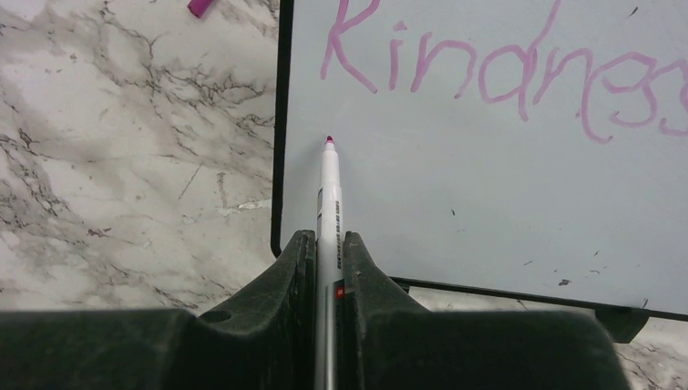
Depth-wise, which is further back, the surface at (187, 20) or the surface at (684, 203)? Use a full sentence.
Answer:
Of the surface at (187, 20) and the surface at (684, 203), the one farther from the camera is the surface at (187, 20).
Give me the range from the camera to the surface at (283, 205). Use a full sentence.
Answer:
The distance between the camera and the surface at (283, 205) comes out to 8.7 inches.
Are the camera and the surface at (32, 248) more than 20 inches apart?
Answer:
no
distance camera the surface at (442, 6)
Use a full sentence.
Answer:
The depth of the surface at (442, 6) is 6.2 inches.
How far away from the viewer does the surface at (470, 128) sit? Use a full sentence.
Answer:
The distance from the camera to the surface at (470, 128) is 7.4 inches.
